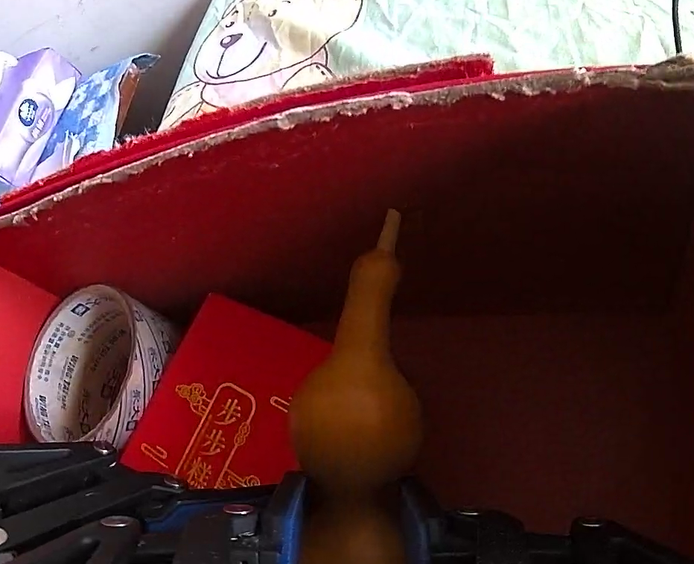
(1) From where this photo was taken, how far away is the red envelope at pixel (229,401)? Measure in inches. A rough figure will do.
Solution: About 8 in.
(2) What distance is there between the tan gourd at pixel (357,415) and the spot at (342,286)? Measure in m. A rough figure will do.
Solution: Just about 0.09 m.
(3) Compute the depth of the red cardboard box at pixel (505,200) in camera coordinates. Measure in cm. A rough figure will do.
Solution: 15 cm from the camera.
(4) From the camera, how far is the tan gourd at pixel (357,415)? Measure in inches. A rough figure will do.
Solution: 5 in.
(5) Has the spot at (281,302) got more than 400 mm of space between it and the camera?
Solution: Nope.
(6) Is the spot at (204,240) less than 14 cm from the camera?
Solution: Nope.
